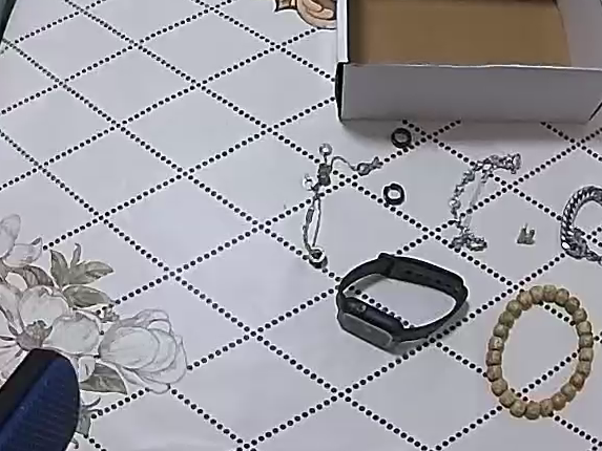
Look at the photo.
<question>Suppose a half-photo thumbnail must include the cardboard box near (459,23). Which half, right or left, should it show?</question>
<answer>right</answer>
<question>Which of the black watch or the cardboard box near (459,23) could be photographed in full against the smaller backdrop?</question>
<answer>the black watch</answer>
<question>If a gripper carried one of them right in front of its camera, which would leave less of the scene visible, the black watch or the cardboard box near (459,23)?</question>
<answer>the cardboard box</answer>
